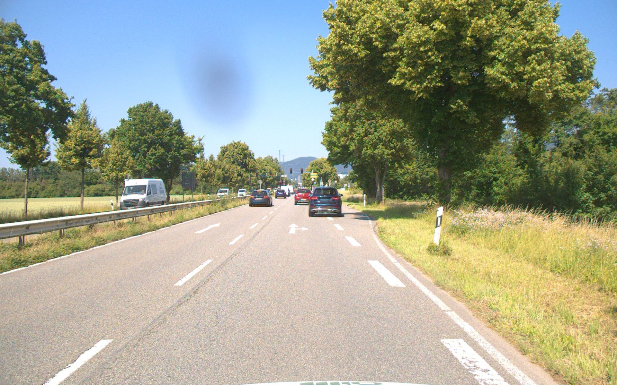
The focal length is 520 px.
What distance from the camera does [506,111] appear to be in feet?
91.5

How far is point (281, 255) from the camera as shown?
39.4 feet

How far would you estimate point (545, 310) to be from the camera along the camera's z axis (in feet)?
21.7

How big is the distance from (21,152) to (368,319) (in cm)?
4052

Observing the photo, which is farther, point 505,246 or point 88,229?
point 88,229

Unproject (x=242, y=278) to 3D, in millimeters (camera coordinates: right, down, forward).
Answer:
(-1237, 1467, 8970)

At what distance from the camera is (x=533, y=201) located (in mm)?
31074

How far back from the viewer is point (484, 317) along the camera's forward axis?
6206mm

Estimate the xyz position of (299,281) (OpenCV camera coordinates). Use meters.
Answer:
(-0.25, 1.49, 8.82)

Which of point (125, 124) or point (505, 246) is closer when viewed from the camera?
point (505, 246)

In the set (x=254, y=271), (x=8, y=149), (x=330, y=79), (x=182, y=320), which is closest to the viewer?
(x=182, y=320)

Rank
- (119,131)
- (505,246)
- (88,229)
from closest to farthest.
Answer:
(505,246)
(88,229)
(119,131)

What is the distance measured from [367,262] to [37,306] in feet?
20.8

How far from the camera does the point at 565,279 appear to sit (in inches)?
326

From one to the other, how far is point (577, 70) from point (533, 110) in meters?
3.85

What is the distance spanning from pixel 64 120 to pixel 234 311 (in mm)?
30600

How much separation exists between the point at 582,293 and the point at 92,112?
5248cm

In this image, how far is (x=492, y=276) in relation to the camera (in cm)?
925

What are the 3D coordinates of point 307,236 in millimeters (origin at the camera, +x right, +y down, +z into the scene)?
(-199, 1489, 17191)

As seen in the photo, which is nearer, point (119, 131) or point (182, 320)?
point (182, 320)

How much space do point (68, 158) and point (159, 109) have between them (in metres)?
23.6

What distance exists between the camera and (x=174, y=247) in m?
13.8

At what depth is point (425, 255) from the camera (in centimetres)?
1153
